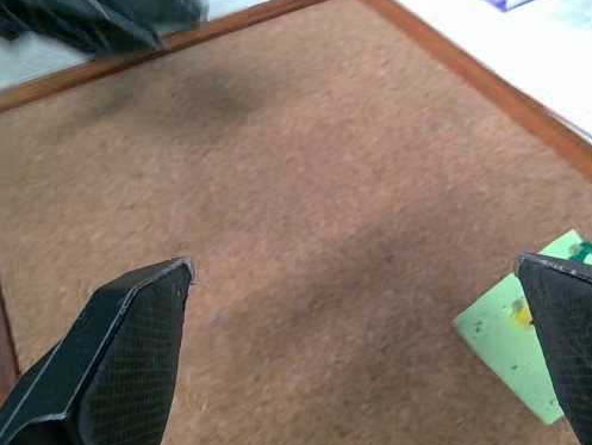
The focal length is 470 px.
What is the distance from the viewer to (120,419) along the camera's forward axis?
66 mm

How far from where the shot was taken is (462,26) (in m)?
0.32

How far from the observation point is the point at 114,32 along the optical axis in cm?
15.8

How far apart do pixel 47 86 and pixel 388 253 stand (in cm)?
22.6

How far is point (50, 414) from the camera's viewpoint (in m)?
0.06

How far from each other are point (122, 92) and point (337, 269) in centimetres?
17.5

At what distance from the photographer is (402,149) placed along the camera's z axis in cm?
23.9

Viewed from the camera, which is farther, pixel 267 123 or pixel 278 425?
pixel 267 123

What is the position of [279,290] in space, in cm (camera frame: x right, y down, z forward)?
(-0.7, 2.8, 19.4)

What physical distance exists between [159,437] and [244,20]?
294mm

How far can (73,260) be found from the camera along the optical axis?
0.690 ft

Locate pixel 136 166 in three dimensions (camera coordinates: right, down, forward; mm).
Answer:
(-81, -28, 244)

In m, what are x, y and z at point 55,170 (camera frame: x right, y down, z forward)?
(-0.123, -0.027, 0.247)

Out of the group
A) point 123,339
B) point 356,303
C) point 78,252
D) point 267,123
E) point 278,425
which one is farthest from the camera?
point 267,123

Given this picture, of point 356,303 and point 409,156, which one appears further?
point 409,156

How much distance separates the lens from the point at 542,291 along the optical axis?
9.0cm

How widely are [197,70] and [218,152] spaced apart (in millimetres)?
75

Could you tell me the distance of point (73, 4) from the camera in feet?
0.51

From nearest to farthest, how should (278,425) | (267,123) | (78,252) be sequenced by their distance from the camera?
(278,425) < (78,252) < (267,123)

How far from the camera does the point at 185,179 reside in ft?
0.78

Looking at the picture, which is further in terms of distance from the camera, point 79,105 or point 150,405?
point 79,105

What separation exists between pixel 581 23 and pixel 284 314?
295 millimetres

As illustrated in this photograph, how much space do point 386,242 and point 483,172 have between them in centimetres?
6.5
